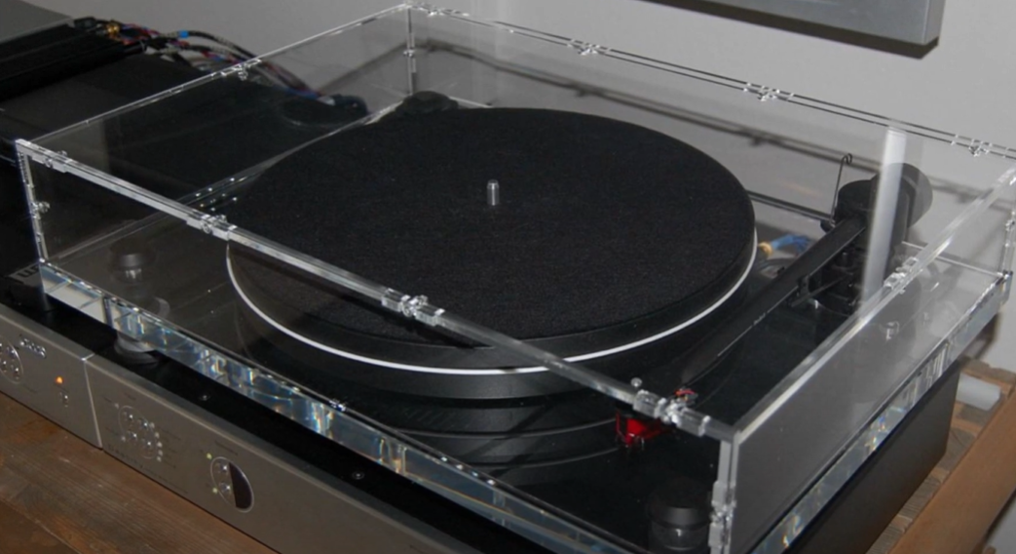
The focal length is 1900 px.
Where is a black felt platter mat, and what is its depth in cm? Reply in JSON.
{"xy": [505, 259], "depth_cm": 103.8}
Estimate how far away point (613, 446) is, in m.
0.95
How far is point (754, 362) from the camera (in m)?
0.94
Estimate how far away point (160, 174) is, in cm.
117.2
